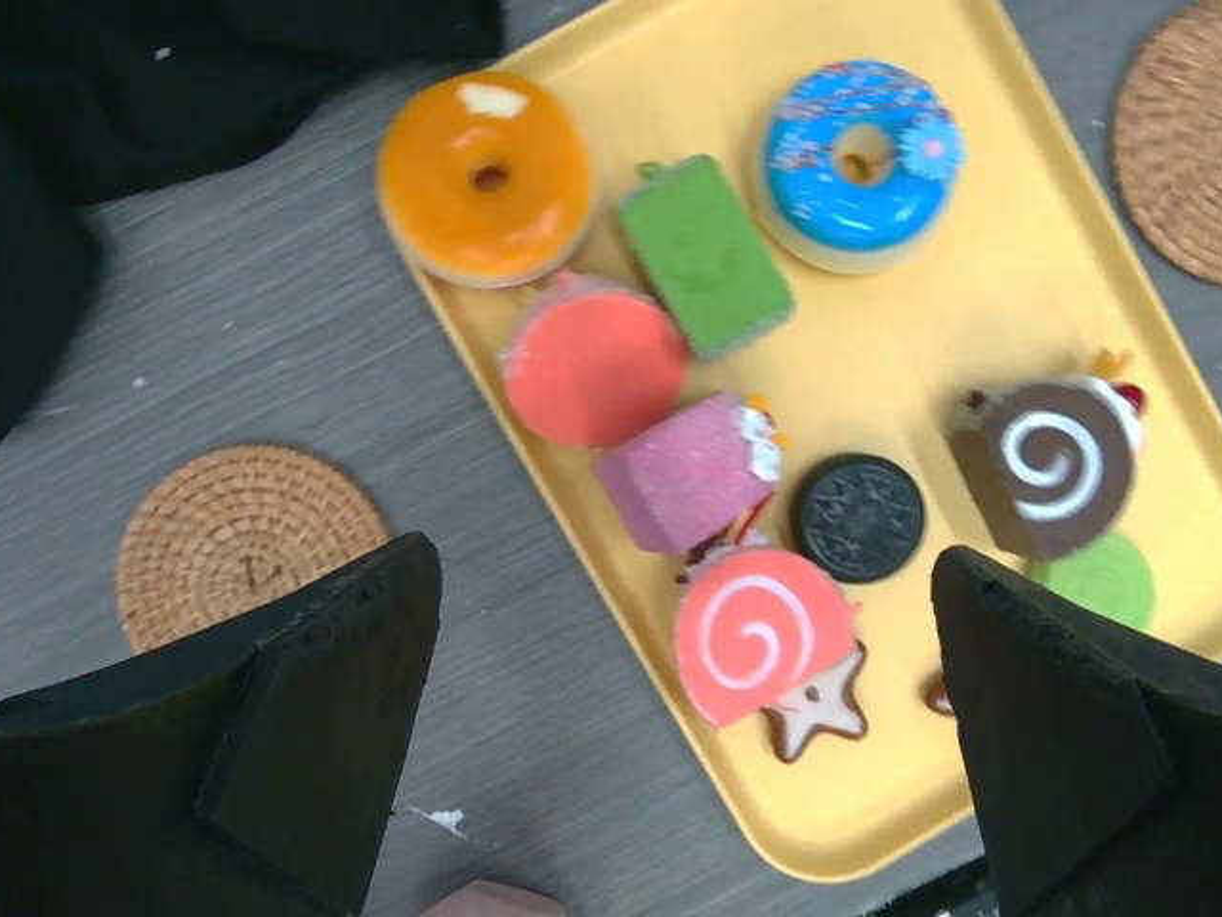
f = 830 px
Before I do anything, I need to know how wide the orange donut seen at x=484, y=172 is. No need to be exact.
Answer: About 66 mm.
I'm about to grab the brown swirl roll seen at x=1041, y=444. How wide is it? No need to be exact.
Answer: About 51 mm.
What's the green cube seen at x=697, y=243's width? No need to be exact.
Answer: About 35 mm.
